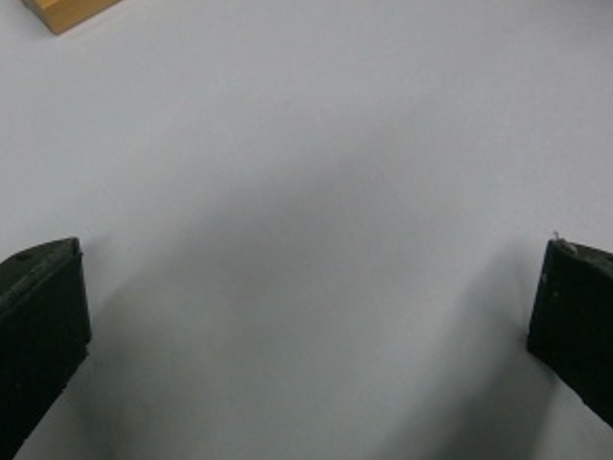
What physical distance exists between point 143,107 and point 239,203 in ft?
0.14

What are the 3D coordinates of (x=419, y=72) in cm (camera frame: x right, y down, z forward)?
(3.3, -4.7, 13.7)

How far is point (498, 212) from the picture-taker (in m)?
0.12

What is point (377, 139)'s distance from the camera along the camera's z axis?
0.13m

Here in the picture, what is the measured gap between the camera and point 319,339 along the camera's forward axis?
103 mm

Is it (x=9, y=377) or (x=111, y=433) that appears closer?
(x=9, y=377)

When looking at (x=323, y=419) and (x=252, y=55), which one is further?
(x=252, y=55)

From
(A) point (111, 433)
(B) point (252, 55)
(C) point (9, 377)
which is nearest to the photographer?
(C) point (9, 377)

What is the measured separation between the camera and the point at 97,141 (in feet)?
0.39

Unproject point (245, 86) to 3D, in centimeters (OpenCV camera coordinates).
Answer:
(-1.8, -4.2, 13.1)

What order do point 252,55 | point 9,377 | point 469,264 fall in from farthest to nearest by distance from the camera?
1. point 252,55
2. point 469,264
3. point 9,377

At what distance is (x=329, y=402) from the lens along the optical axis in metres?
0.10

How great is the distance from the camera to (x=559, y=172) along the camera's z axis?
0.13 meters

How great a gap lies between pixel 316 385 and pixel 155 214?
0.06m

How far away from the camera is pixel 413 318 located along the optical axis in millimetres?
107

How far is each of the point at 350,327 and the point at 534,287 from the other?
4.5cm

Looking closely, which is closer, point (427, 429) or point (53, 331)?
point (53, 331)

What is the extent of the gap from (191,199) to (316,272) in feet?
0.12

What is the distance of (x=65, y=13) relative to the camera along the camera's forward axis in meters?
0.13

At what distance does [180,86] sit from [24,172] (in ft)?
0.16

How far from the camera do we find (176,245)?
0.360 ft

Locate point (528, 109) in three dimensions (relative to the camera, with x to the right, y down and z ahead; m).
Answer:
(0.063, -0.034, 0.134)

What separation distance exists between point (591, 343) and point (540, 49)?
10.3cm
